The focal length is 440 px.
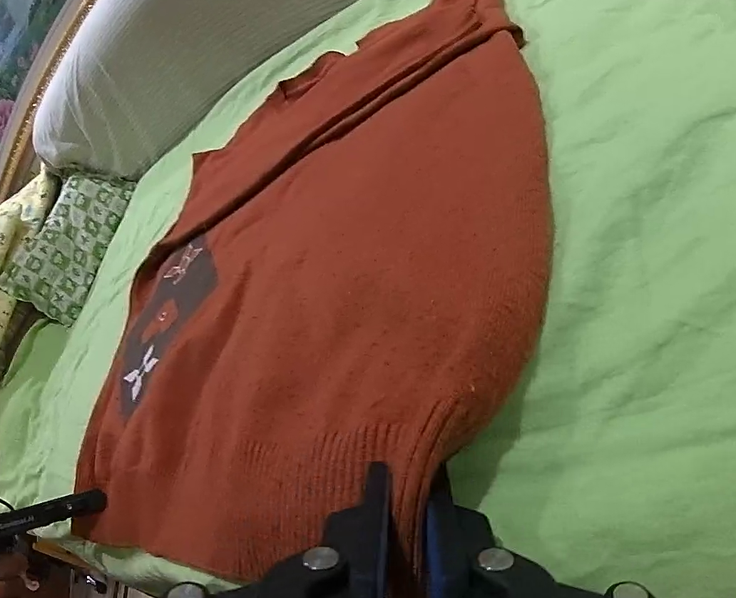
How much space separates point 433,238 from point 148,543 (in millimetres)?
214

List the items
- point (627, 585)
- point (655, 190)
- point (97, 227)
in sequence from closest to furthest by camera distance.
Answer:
point (627, 585)
point (655, 190)
point (97, 227)

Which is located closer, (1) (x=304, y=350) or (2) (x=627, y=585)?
(2) (x=627, y=585)

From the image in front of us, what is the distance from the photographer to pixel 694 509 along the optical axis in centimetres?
6.7

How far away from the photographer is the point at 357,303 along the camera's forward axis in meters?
0.17

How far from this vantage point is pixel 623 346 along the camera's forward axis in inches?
4.04

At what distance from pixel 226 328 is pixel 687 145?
0.25m

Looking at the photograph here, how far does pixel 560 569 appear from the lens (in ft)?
0.26

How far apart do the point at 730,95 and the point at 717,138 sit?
0.107ft

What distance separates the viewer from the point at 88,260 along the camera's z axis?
2.539 ft

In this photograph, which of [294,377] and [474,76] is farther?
[474,76]

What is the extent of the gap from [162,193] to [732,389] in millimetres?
766

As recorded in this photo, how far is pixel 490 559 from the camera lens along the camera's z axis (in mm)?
70

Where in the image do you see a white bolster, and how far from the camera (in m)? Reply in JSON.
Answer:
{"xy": [208, 6], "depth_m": 0.543}

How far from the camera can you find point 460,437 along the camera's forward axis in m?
0.11

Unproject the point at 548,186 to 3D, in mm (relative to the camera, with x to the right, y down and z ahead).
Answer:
(68, -45, 157)

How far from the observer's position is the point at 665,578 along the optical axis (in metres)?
0.06

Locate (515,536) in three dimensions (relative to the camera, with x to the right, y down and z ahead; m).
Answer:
(0.035, 0.057, 0.091)
